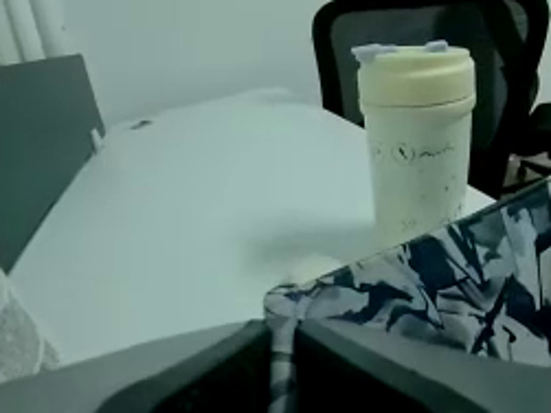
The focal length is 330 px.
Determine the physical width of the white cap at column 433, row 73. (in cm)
about 4.3 centimeters
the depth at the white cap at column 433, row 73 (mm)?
about 220 millimeters
